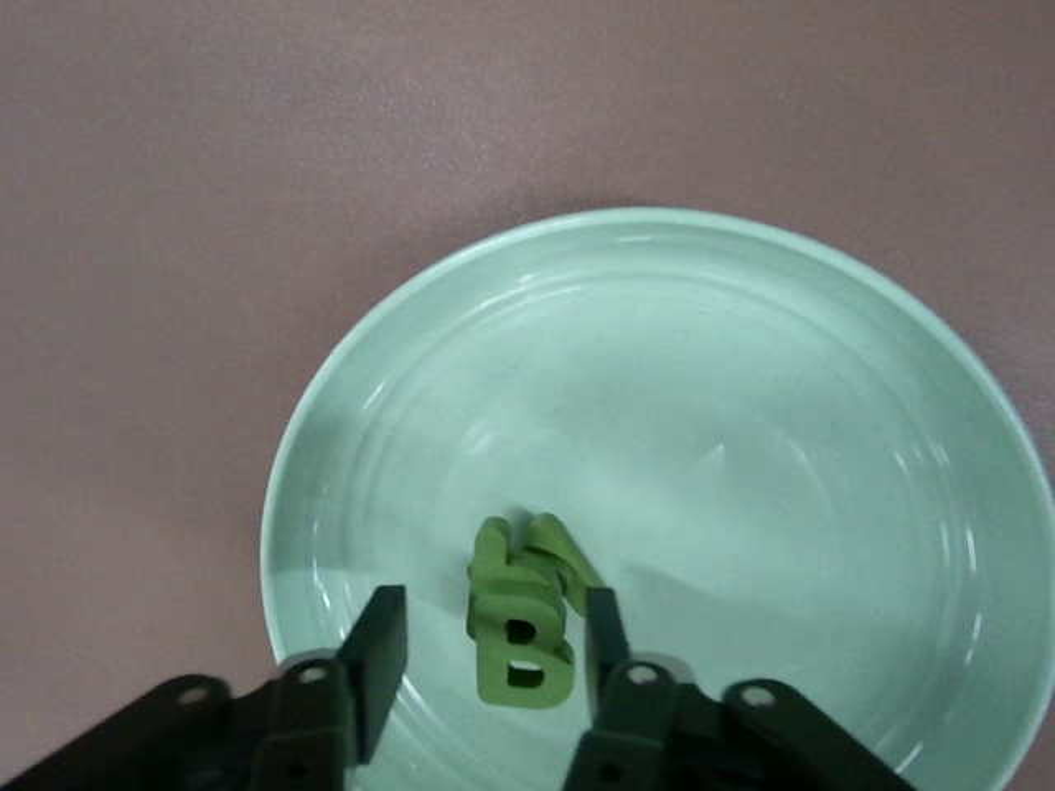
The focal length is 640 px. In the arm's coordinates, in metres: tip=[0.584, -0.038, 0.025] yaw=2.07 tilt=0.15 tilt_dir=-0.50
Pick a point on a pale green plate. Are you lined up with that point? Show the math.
Pale green plate: at (800, 482)
Spot straight below the gripper: (492, 644)
Error right in the picture ~ 0.082 m
Error up in the picture ~ 0.037 m
Picture right, in the arm's axes = (cos(yaw), sin(yaw)) = (cos(2.07), sin(2.07)) = (-0.479, 0.878)
Picture up, in the arm's axes = (-sin(yaw), cos(yaw)) = (-0.878, -0.479)
Move = error right * picture right + error up * picture up = 0.082 * (-0.479, 0.878) + 0.037 * (-0.878, -0.479) = (-0.072, 0.054) m
Goal = tip + move = (0.584, -0.038) + (-0.072, 0.054) = (0.512, 0.016) m
Distance to move = sqrt((-0.072)**2 + 0.054**2) = 0.090 m
Lined up (within 0.02 m)? 0.090 >= 0.02, so no
